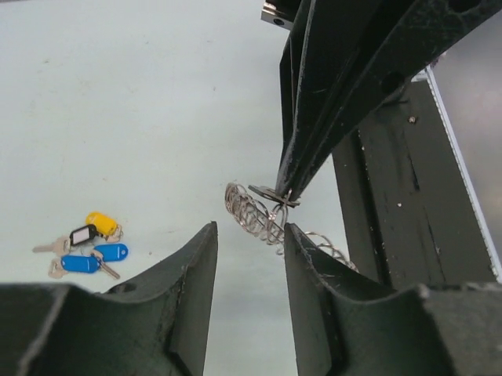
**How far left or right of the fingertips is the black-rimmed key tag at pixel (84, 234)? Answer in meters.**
left by 0.217 m

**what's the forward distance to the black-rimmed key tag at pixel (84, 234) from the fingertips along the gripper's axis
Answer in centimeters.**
approximately 12.6 cm

